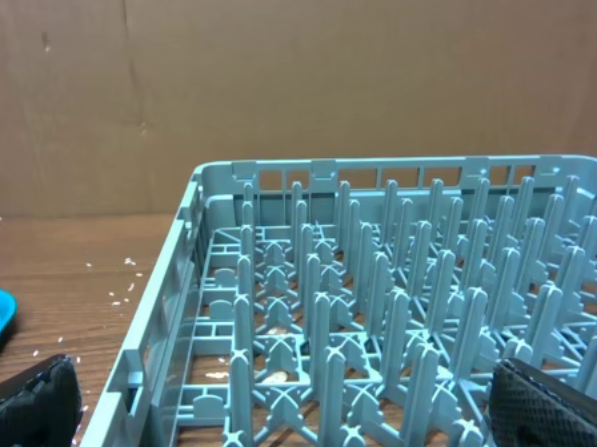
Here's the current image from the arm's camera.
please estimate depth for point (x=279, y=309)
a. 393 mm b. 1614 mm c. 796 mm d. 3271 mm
a
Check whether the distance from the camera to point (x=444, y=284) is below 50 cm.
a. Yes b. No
a
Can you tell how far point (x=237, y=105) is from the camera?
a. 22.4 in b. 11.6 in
a
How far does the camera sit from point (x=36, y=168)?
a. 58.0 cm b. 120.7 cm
a
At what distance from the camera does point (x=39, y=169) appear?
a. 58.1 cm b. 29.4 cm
a
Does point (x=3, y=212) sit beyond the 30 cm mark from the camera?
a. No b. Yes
b
